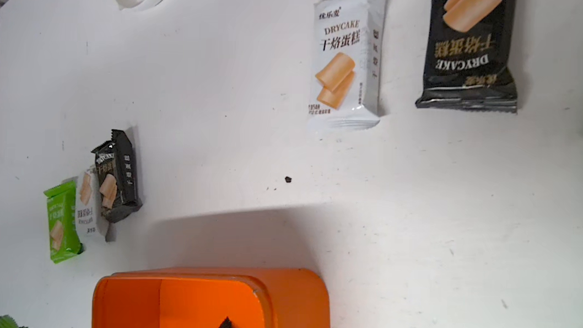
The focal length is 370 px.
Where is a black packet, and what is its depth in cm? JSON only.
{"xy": [468, 80], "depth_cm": 19.1}
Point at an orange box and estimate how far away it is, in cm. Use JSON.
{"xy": [160, 312], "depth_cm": 33.7}
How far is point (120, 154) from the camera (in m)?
0.358
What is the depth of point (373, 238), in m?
0.231
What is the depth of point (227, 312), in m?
0.291
